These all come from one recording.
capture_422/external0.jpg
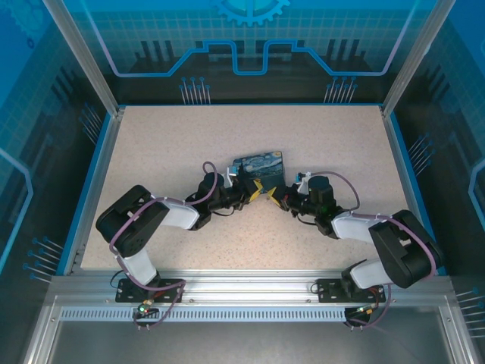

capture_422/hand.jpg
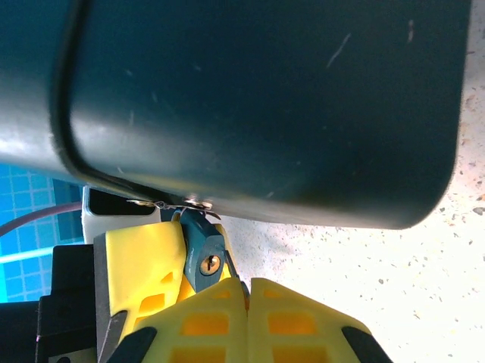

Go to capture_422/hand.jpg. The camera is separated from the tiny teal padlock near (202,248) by 4 inches.
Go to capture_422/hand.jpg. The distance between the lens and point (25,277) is 25 inches.
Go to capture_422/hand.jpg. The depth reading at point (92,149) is 2 inches.
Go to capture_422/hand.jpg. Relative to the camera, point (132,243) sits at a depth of 5 inches.
